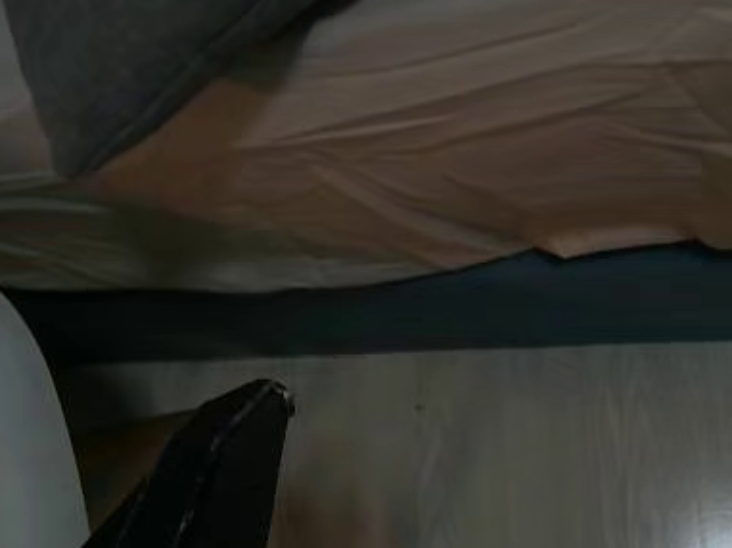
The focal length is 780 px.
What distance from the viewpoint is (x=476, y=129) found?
0.416 meters

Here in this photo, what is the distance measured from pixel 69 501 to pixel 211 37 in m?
0.216

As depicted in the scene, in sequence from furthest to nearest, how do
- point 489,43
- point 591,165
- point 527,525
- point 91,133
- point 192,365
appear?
point 192,365
point 527,525
point 591,165
point 489,43
point 91,133

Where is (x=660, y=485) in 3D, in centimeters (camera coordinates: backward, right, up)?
(-67.3, 26.6, -19.2)

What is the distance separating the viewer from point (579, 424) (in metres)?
0.716

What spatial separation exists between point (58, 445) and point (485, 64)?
0.271 metres

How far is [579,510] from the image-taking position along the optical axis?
69.2 centimetres

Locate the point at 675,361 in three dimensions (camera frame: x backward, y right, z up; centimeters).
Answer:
(-70.4, 29.1, -8.1)

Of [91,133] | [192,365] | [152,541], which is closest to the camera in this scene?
[152,541]

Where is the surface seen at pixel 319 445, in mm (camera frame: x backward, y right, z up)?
(-795, -47, -174)

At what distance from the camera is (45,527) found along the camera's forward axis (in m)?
0.357

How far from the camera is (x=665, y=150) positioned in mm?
404

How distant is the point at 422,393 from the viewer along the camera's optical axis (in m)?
0.780

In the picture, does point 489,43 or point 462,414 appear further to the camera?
point 462,414

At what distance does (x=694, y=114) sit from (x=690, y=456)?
0.405m

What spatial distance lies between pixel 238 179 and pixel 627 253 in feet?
0.891

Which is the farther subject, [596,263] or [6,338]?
[596,263]

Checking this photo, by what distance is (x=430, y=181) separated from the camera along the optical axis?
0.463 m

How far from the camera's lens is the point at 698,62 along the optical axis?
13.62 inches

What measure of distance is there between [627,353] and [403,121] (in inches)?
16.25

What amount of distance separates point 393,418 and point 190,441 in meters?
0.704

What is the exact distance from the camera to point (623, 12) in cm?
34.2

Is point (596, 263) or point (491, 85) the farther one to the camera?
point (596, 263)
